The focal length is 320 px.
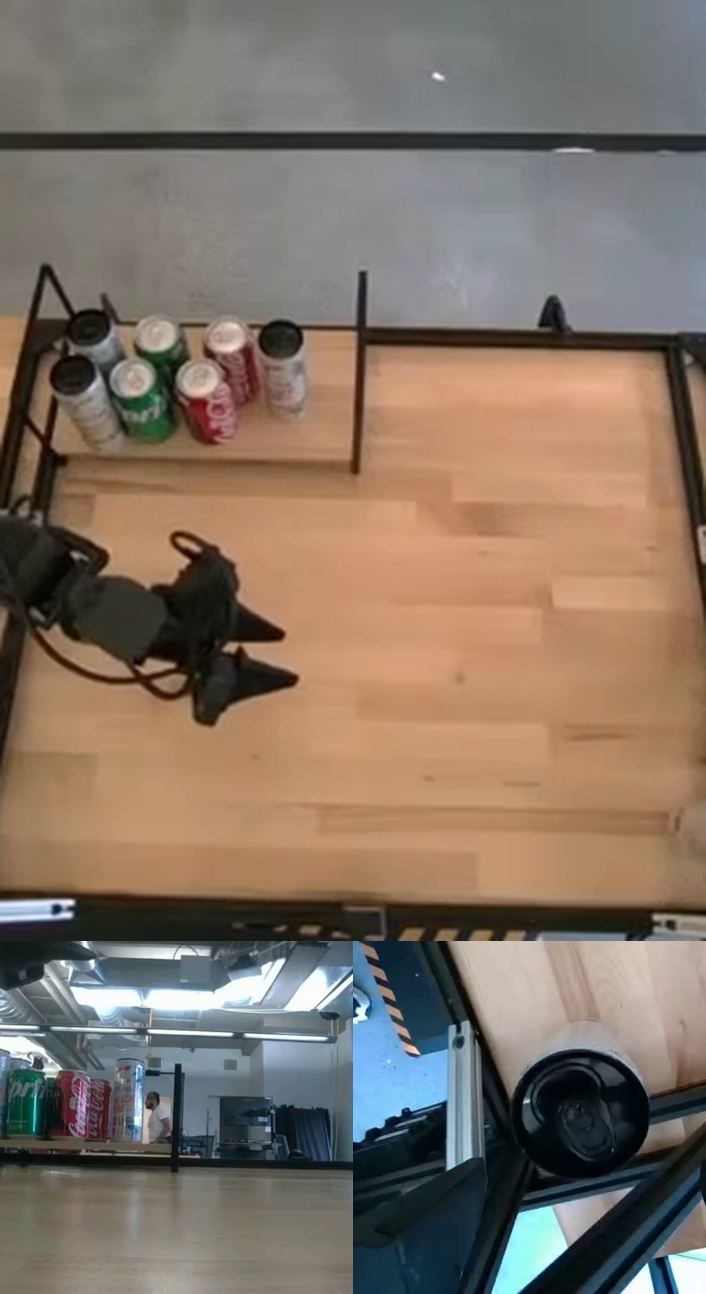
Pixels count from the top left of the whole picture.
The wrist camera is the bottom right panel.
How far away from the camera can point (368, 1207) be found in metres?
0.35

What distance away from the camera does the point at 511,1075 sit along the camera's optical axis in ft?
0.97

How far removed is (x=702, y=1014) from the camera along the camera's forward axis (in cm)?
23.8

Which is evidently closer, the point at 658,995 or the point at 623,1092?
the point at 623,1092

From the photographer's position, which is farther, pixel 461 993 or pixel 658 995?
pixel 461 993

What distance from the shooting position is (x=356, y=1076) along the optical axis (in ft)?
4.15

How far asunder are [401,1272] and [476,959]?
0.26 m

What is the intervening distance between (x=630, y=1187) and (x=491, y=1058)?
0.17 metres

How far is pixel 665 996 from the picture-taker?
24.0 cm

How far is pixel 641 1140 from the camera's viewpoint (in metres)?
0.13

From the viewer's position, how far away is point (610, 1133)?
128 mm

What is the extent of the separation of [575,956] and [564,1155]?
0.18 metres

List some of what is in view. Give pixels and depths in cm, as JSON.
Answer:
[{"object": "can", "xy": [582, 1119], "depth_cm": 12.8}]

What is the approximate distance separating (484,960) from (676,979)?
0.503 feet

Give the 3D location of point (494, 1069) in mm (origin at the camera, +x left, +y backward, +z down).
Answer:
(30, -292, -43)

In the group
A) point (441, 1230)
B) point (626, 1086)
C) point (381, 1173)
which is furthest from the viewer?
point (381, 1173)

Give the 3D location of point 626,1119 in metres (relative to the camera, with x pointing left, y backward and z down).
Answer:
(-0.039, -0.125, 0.001)

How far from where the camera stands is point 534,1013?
10.59 inches
